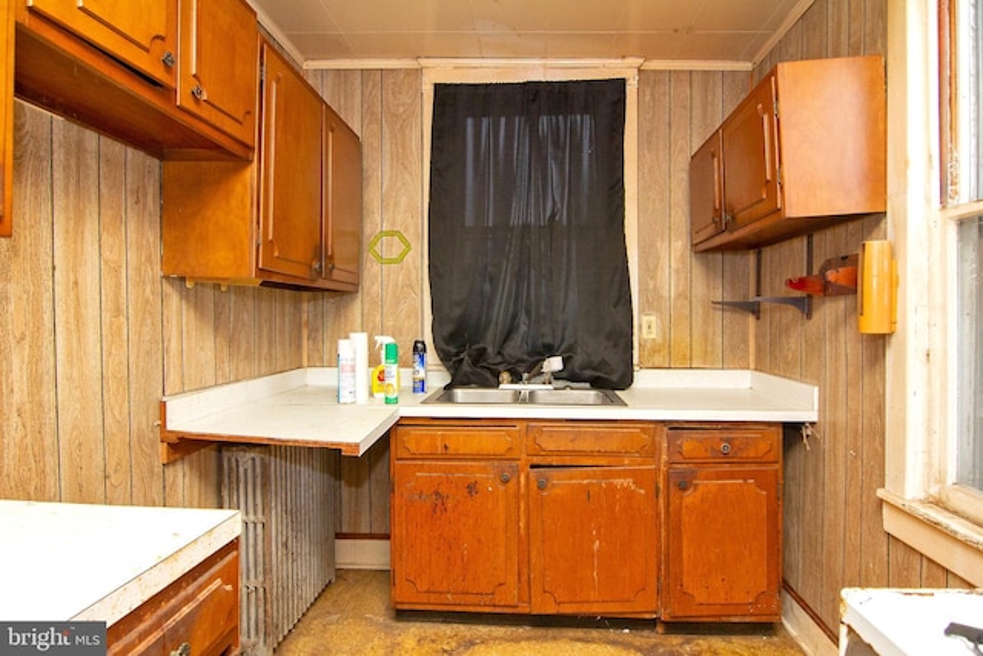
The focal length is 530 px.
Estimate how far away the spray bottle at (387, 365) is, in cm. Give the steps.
Opposite edges: (385, 336), (385, 403)
Actual size ≈ 26.8 cm
Size in the image = 403 - 336 = 67 px
Depth = focal length * actual size / size in the image = 530 * 26.8 / 67 = 212.0 cm
